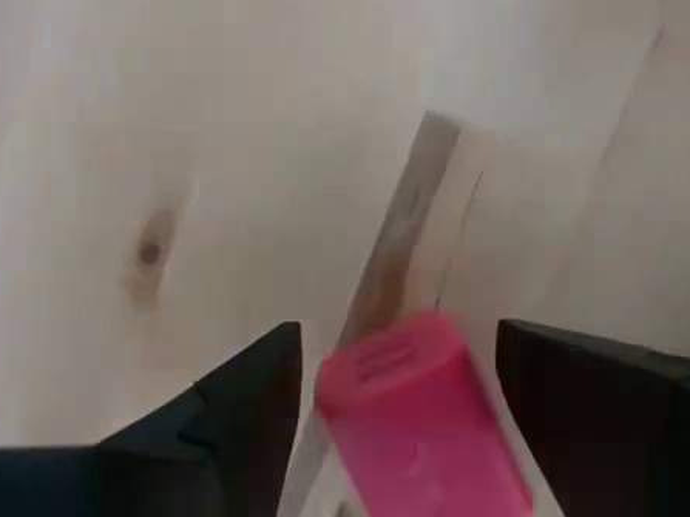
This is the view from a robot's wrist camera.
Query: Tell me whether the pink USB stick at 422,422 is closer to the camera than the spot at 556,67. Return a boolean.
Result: true
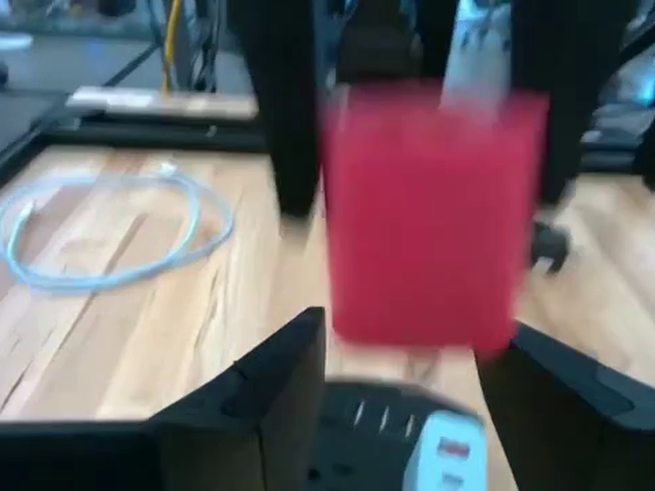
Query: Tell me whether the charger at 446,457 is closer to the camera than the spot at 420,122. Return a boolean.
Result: false
